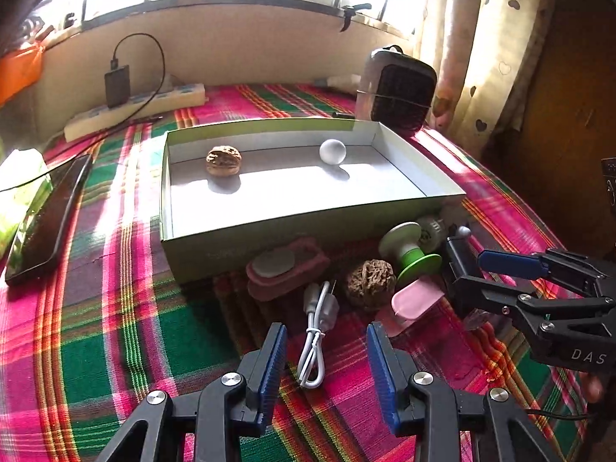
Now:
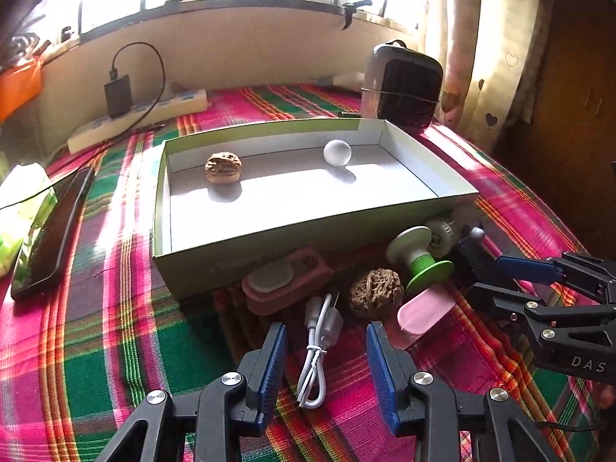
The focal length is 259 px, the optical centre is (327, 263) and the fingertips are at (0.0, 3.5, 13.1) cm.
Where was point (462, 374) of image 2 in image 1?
[450, 361]
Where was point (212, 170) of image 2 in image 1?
[213, 163]
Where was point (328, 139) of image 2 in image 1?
[324, 138]
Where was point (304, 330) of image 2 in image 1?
[304, 316]
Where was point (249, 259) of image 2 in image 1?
[252, 246]
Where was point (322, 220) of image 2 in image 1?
[321, 212]
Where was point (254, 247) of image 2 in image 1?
[257, 235]
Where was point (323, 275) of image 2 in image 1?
[321, 264]
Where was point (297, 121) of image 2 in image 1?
[293, 119]
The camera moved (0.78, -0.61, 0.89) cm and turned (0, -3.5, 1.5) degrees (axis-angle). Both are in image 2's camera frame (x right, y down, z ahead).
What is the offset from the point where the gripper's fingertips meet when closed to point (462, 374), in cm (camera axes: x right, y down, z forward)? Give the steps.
In image 1: (450, 361)
Lens distortion: too large to triangulate
Estimated depth ~ 12.4 cm
Right of the camera ~ 7.8 cm
Down from the camera ~ 6.4 cm
From the fingertips = (right, down, depth) - fingertips = (7.8, 6.4, 12.4) - (0.0, 3.5, 13.1) = (7.8, 2.9, -0.7) cm
Would closing now pinch that exact spot? no
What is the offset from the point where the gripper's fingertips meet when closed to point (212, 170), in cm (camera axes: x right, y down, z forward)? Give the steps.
In image 1: (213, 163)
Lens distortion: too large to triangulate
Estimated depth ~ 18.0 cm
Right of the camera ~ -9.0 cm
Down from the camera ~ -7.3 cm
From the fingertips = (right, down, depth) - fingertips = (-9.0, -7.3, 18.0) - (0.0, 3.5, 13.1) = (-9.0, -10.8, 4.9) cm
Would closing now pinch that exact spot? no
